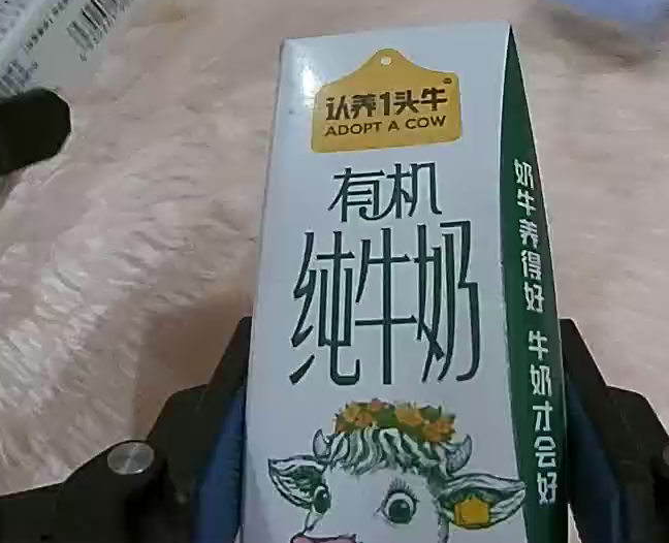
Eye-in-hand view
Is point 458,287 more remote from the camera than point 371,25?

no

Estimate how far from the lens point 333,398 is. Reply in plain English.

Looks like 3.7 in.

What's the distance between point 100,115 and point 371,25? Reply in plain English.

5.2 in or so.

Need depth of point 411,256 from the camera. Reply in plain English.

About 3.9 in.

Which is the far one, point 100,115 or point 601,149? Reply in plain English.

I'd go with point 100,115.

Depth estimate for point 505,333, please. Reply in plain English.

Around 3.6 in.

